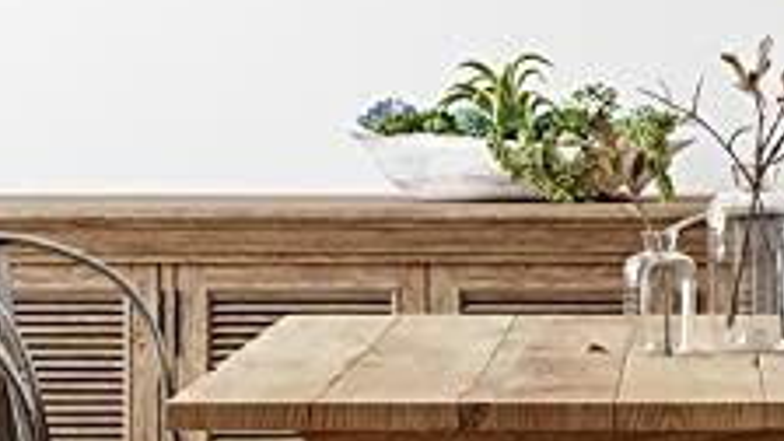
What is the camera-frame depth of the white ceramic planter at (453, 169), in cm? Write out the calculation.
Edges: (352, 133), (532, 197)
True size across the view ≈ 28.6 cm
Size in the image = sqrt((532 - 352)^2 + (197 - 133)^2) = 191 px
Focal length ≈ 3440 px
Depth = focal length * true size / size in the image = 3440 * 28.6 / 191 = 515.1 cm
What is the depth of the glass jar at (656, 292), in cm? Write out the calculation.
Edges: (669, 229), (668, 355)
True size across the view ≈ 13.7 cm
Size in the image = sqrt((669 - 668)^2 + (355 - 229)^2) = 126 px
Depth = focal length * true size / size in the image = 3440 * 13.7 / 126 = 374.0 cm
